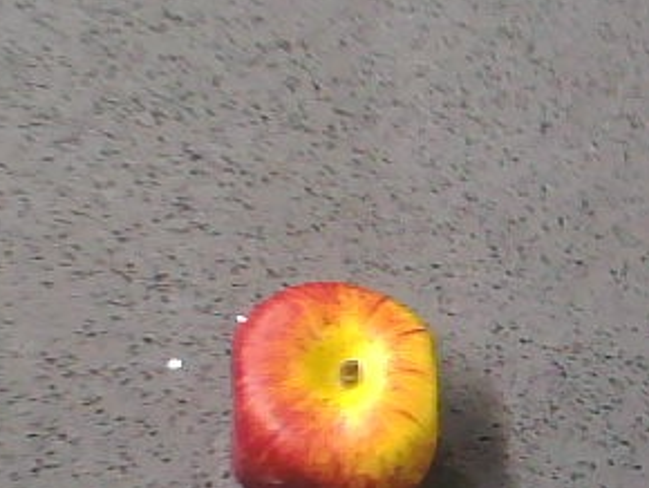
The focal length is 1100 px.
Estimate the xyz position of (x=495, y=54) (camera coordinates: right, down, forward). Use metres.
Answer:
(0.073, -0.081, 0.471)

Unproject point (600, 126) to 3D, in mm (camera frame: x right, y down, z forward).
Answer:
(115, -49, 460)

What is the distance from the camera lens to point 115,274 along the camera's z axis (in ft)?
1.294

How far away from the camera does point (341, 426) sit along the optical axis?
1.022 feet

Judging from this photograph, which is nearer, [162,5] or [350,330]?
[350,330]

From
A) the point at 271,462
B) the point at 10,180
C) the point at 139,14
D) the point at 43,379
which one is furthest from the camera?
the point at 139,14

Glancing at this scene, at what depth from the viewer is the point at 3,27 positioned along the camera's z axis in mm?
443

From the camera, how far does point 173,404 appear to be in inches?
14.69

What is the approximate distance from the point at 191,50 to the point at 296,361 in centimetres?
17.9

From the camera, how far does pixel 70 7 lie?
453 millimetres

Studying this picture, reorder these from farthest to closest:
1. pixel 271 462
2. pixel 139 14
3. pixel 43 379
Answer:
pixel 139 14 > pixel 43 379 > pixel 271 462

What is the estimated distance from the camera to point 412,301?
40.6cm

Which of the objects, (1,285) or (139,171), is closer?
(1,285)

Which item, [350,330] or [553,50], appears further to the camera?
[553,50]

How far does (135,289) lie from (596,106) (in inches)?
8.22

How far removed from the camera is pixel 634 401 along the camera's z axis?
39.9 centimetres

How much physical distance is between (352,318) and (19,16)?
0.693 feet

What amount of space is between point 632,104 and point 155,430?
243 millimetres

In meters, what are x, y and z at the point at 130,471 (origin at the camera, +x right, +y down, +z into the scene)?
(-0.063, 0.074, 0.359)

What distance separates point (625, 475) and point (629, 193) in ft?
0.389

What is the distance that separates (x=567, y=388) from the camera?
39.7cm

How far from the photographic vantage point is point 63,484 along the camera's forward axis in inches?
13.95

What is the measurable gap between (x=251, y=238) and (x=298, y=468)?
0.120 metres
